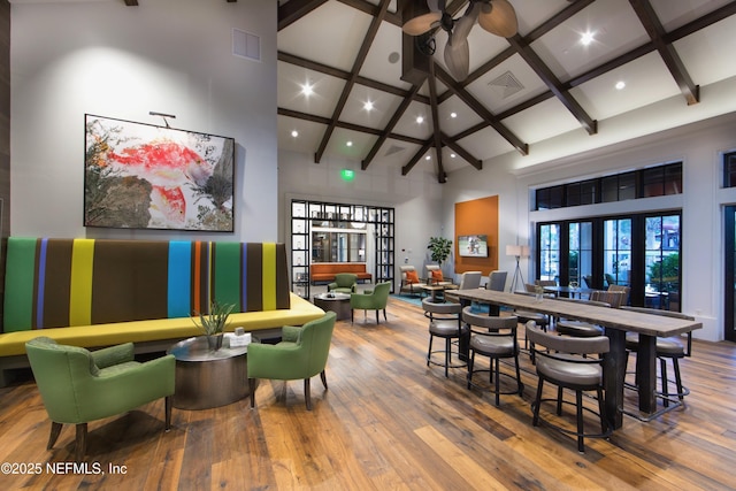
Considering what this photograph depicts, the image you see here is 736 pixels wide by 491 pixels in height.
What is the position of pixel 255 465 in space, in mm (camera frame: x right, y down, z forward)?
(-732, 1434, 2031)

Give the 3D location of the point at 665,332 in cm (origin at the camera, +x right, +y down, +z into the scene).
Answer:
(210, 62, 219)

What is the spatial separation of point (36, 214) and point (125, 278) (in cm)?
123

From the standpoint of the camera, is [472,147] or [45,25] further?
[472,147]

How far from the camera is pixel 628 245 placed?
621cm

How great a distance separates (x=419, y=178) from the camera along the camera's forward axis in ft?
35.4

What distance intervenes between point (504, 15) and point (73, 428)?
5015 millimetres

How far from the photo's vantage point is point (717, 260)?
16.4ft

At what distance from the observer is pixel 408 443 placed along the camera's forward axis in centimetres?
226

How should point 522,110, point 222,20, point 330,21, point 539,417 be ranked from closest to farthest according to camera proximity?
point 539,417 → point 222,20 → point 330,21 → point 522,110

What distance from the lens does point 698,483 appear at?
6.21ft

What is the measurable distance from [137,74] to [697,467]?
6661mm

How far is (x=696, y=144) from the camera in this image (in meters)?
5.21

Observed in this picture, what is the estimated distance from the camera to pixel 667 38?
15.5 feet

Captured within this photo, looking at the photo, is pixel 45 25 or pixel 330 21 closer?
pixel 45 25

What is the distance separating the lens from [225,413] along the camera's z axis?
2689mm

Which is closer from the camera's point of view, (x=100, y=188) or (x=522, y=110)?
(x=100, y=188)

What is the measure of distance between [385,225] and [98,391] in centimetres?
888

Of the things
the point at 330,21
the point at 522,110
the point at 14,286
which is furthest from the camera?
the point at 522,110

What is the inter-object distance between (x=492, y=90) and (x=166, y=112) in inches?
257

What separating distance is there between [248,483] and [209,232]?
11.2ft

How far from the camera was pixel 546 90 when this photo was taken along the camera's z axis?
21.6 feet

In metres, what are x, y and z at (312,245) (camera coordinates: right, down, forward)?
(-1.83, 0.00, 10.20)
